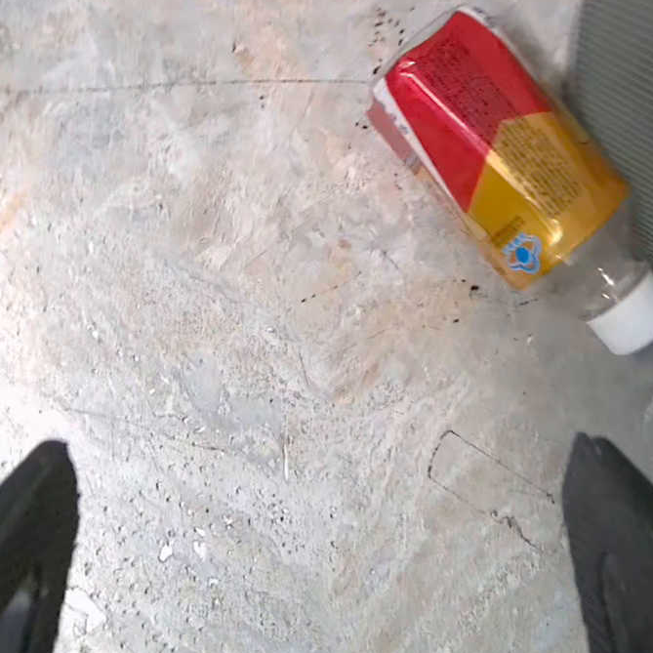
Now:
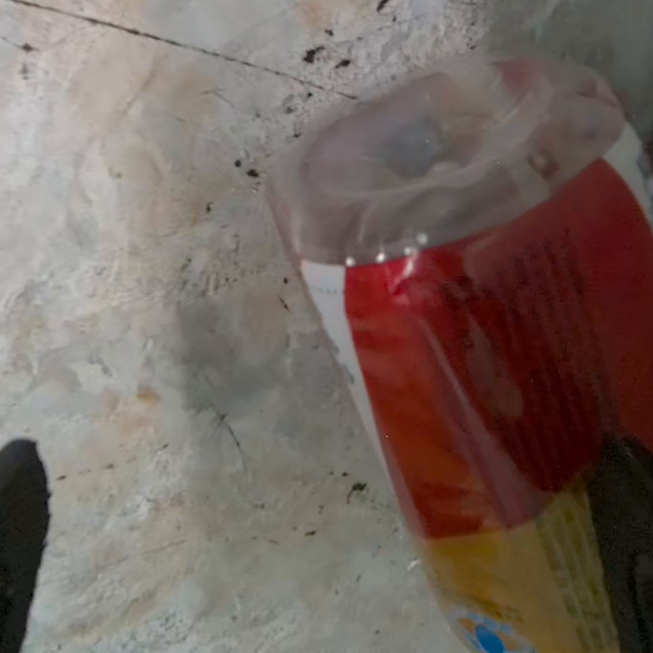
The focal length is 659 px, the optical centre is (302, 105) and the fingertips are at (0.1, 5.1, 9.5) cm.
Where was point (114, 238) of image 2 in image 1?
[311, 169]
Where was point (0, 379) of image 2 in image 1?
[276, 245]
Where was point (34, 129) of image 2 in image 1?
[270, 128]
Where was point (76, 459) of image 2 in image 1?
[318, 284]
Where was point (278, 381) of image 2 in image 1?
[409, 228]
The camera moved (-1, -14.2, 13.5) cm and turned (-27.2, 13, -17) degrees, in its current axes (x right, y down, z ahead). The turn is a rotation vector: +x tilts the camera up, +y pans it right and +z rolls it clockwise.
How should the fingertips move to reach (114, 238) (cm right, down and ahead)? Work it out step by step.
Same point in image 1: (311, 169)
Lens distortion: small
With the camera's turn undone = (311, 169) rotated by (27.2, -13, 17) degrees = (183, -180)
Shift in y = -180 - 238 = -418 px
Pixels from centre = -180 - 105 = -285 px
Depth = (focal length * move down - pixels from centre * move ahead) / shift = (659 * (-14.2) - (-285) * 13.5) / (-418) = (-9357.8 - (-3847.5)) / (-418) = -5510.3 / (-418) = 13.2 cm
Right of the camera ~ -3.8 cm
Down from the camera ~ 2.5 cm
Offset = (right, down, depth) - fingertips = (-3.8, 2.5, 13.2) - (0.1, 5.1, 9.5) = (-3.9, -2.6, 3.7) cm
Between the fingers? no
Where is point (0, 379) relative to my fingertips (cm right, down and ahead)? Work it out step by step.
Same point in image 1: (276, 245)
Lens distortion: small
With the camera's turn undone = (276, 245) rotated by (27.2, -13, 17) degrees = (126, -110)
Shift in y = -110 - 379 = -489 px
Pixels from centre = -110 - 105 = -215 px
Depth = (focal length * move down - pixels from centre * move ahead) / shift = (659 * (-14.2) - (-215) * 13.5) / (-489) = (-9357.8 - (-2902.5)) / (-489) = -6455.3 / (-489) = 13.2 cm
Right of the camera ~ -6.1 cm
Down from the camera ~ 5.1 cm
Offset = (right, down, depth) - fingertips = (-6.1, 5.1, 13.2) - (0.1, 5.1, 9.5) = (-6.2, 0.0, 3.7) cm
Between the fingers? no
